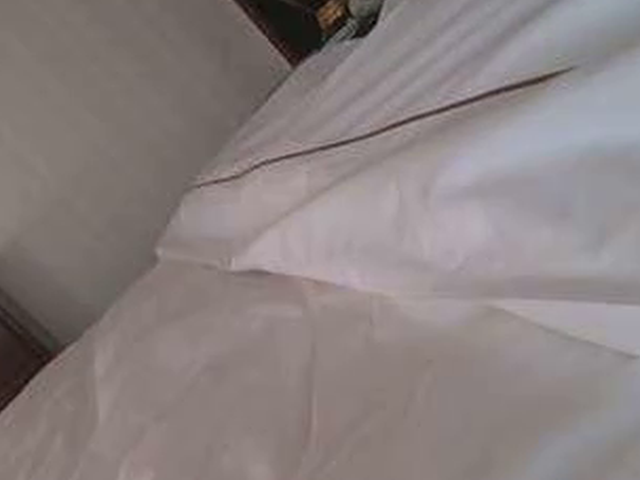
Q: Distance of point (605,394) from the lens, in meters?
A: 0.385
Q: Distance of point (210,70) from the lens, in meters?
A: 3.642
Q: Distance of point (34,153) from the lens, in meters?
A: 3.418
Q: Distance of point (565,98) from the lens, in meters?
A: 0.445
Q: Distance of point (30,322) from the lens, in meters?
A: 3.270
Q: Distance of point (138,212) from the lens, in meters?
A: 3.564
